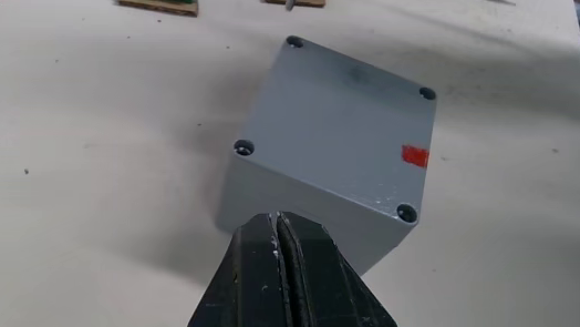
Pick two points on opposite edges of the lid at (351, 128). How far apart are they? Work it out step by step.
True size ≈ 6.9 cm
Endpoints: (259, 93), (427, 158)
Size in pixels = √((427 - 259)² + (158 - 93)²) = 180 px
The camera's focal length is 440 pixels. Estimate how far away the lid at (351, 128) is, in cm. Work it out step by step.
Distance = focal length × true size / size in pixels = 440 × 6.9 / 180 = 16.9 cm
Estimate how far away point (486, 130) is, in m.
0.264
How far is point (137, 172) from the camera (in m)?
0.208
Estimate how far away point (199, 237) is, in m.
0.194
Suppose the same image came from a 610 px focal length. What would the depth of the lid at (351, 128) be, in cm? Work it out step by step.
Distance = focal length × true size / size in pixels = 610 × 6.9 / 180 = 23.4 cm
